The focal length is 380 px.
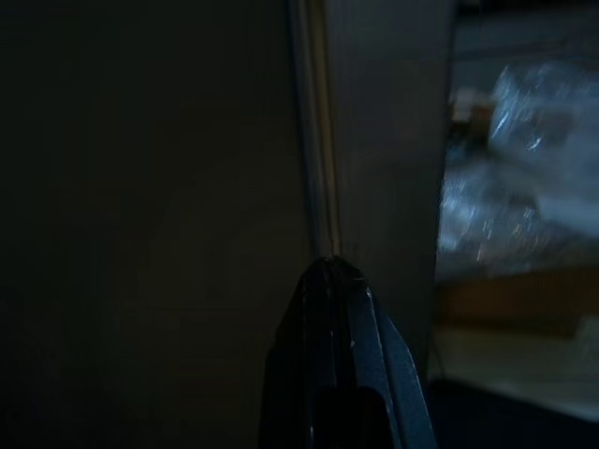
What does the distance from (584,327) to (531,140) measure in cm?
49.1

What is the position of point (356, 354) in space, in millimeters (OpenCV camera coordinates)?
(10, 24, 70)

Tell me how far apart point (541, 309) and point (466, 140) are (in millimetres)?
427

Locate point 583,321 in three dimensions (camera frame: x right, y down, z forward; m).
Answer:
(0.692, 0.235, 0.918)

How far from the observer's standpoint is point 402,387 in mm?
67

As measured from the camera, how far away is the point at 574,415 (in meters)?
0.808

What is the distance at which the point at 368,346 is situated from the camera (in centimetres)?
7.2

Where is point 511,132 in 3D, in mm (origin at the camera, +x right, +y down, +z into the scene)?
(479, -215, 855)

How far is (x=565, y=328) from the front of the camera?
90.7 centimetres

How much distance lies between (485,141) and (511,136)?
5.7 cm

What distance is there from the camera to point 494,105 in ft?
2.904

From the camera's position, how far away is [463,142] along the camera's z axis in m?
0.892

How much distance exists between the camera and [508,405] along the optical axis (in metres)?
0.832

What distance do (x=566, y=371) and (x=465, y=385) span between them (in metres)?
0.247

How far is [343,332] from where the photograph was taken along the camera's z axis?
0.244 ft

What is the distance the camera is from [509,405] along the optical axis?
32.74 inches

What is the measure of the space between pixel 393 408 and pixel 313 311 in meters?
0.025

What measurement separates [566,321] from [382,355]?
3.431 feet
